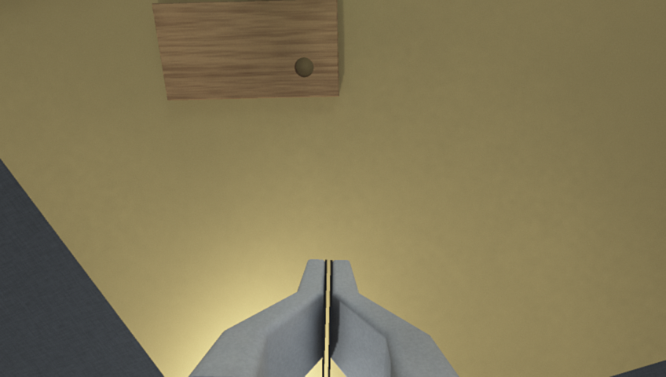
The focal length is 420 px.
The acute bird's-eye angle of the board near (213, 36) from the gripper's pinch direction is 3 degrees.
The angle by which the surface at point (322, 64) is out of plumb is 90 degrees.
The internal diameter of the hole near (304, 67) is 1 cm.
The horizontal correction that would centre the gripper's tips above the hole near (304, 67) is 6 cm.
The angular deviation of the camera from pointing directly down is 21 degrees.
